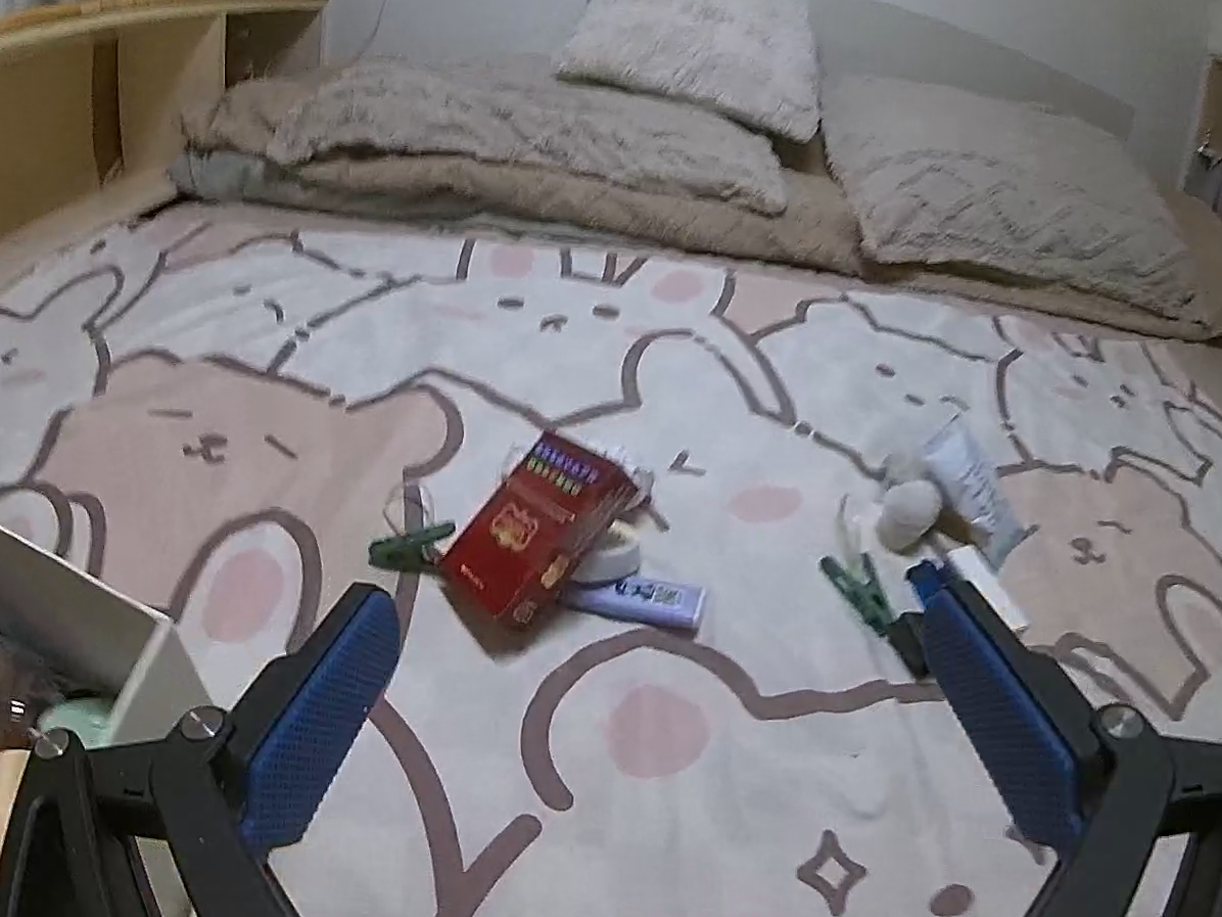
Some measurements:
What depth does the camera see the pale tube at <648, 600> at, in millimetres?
Roughly 285 mm.
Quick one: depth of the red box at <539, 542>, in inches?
Roughly 10.5 in.
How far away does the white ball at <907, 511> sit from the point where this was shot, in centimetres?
Roughly 34.1 cm.
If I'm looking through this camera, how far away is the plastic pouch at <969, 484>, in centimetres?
Roughly 35.2 cm.
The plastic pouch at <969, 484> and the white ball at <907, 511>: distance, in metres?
Roughly 0.050 m.
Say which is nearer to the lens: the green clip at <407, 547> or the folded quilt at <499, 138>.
The green clip.
